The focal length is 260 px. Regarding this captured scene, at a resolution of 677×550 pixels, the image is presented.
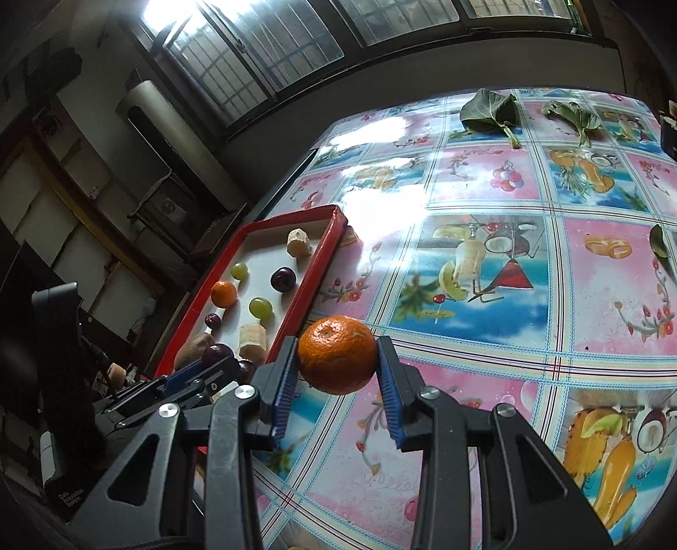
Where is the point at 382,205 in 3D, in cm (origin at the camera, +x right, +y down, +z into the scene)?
(5.7, -8.9, 30.3)

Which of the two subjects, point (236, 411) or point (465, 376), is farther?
point (465, 376)

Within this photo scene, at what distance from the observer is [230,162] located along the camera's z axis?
178.9 cm

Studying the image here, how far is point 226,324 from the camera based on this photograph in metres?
0.309

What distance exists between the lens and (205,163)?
5.361 feet

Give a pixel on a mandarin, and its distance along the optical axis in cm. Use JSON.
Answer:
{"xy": [337, 353], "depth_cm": 10.2}

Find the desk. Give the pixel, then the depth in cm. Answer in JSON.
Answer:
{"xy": [487, 339], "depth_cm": 15.3}

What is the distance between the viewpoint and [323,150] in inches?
21.18

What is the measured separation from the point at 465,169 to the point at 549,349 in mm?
231

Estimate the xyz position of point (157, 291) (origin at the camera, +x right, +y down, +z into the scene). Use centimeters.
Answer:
(-142.6, 10.2, 172.6)

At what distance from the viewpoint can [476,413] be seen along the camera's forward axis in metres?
0.070

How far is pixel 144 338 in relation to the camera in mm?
1520

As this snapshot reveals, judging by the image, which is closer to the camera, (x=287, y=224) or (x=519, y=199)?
(x=519, y=199)

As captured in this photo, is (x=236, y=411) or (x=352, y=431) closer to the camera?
(x=236, y=411)

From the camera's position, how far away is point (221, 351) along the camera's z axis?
0.639 ft

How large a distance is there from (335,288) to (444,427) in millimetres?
202

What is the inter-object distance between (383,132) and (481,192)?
0.295 meters

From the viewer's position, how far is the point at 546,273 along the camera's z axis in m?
0.151

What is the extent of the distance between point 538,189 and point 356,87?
1.220m
